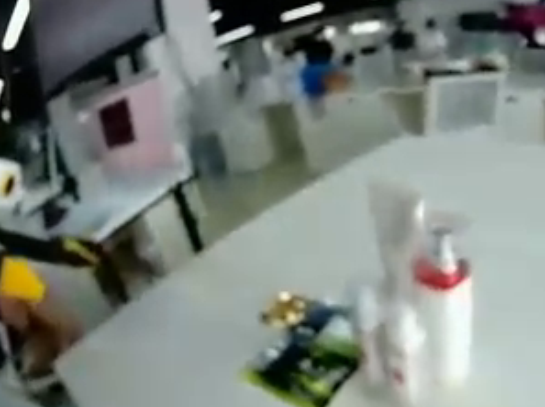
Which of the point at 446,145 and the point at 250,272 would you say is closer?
the point at 250,272

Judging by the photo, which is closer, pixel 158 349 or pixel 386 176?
pixel 158 349

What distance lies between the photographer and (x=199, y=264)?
722 mm

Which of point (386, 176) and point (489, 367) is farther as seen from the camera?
point (386, 176)

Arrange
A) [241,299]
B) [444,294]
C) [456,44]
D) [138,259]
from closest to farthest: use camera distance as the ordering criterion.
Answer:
1. [444,294]
2. [241,299]
3. [138,259]
4. [456,44]

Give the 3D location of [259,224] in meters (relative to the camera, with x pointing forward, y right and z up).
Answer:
(0.823, -0.027, -0.044)

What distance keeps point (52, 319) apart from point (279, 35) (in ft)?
14.89

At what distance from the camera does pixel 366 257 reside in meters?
0.58

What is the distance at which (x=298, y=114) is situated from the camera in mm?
3079

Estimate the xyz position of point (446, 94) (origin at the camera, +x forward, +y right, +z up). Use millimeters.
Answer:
(1676, 793, 552)

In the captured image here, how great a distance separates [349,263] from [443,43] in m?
4.68

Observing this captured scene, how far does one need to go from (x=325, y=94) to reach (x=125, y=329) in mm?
2645

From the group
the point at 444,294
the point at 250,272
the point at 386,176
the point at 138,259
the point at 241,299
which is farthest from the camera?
the point at 138,259

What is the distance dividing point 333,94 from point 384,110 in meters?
0.42

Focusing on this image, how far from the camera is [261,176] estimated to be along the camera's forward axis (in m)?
3.72

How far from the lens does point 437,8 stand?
13.554ft

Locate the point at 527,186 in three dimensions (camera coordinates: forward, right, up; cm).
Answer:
(67.8, 51.4, 5.7)

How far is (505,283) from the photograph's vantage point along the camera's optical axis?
42.3 cm

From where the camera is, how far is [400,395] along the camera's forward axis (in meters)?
0.29

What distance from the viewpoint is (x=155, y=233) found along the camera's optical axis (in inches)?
78.92

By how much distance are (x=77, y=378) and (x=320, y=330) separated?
375 mm

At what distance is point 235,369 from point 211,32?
477.5 centimetres

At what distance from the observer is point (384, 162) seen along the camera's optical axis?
1016 mm
